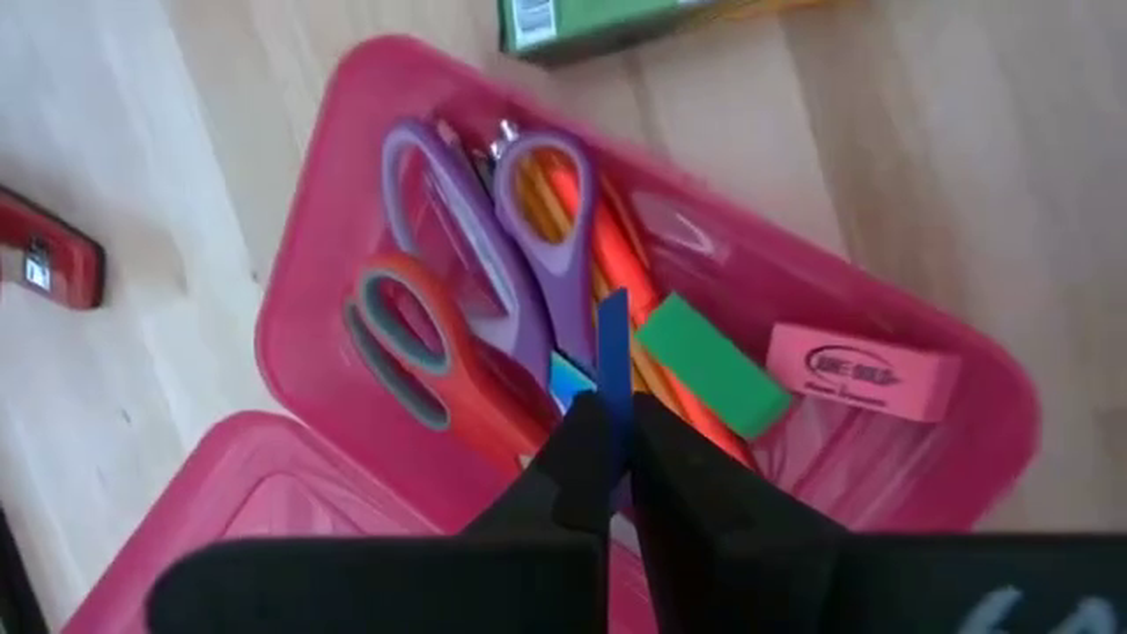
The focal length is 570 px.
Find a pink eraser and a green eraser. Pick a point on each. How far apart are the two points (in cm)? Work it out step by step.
Pink eraser: pixel (893, 379), depth ≈ 16.1 cm
Green eraser: pixel (682, 340), depth ≈ 17.2 cm
Gap in the image plane ≈ 5.9 cm
Depth gap = 17.2 − 16.1 = 1.1 cm
Straight-line distance = √(gap in the image plane² + depth gap²) = √(5.9² + 1.1²) = 6.0 cm
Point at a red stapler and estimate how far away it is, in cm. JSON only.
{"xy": [57, 258], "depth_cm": 29.3}
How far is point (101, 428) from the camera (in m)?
0.324
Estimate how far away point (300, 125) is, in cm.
23.5
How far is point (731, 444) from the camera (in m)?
0.178
